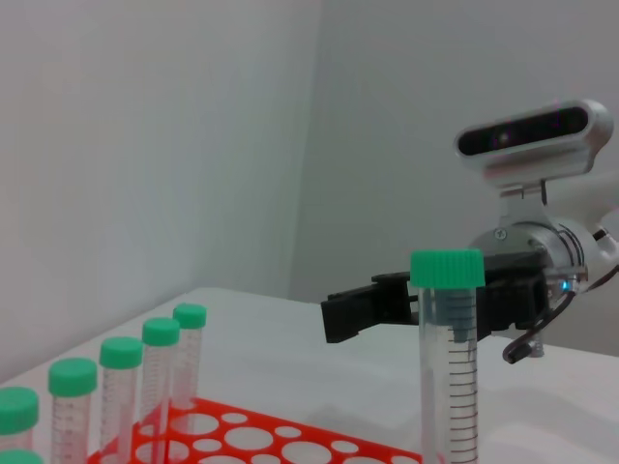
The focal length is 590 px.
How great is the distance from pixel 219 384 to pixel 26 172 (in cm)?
22.1

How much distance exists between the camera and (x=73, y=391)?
264 mm

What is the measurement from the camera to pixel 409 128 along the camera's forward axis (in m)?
0.94

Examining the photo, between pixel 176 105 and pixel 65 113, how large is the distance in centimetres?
15.9

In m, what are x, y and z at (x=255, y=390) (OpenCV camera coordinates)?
(-0.038, 0.126, 0.478)

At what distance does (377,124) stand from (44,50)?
1.975 feet

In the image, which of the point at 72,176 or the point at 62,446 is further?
the point at 72,176

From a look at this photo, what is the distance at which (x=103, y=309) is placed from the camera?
55.6cm

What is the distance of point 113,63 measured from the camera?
1.693 feet

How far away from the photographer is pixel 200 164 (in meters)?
0.68

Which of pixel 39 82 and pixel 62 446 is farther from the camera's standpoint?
pixel 39 82

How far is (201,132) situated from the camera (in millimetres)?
673

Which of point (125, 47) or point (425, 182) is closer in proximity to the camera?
point (125, 47)

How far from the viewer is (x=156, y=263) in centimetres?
62.6

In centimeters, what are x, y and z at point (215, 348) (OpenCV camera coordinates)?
(-8.2, 10.6, 55.0)

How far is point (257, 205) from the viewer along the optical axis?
850mm

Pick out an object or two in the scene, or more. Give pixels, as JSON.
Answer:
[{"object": "held test tube", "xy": [450, 378]}]

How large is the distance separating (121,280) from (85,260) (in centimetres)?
5.8
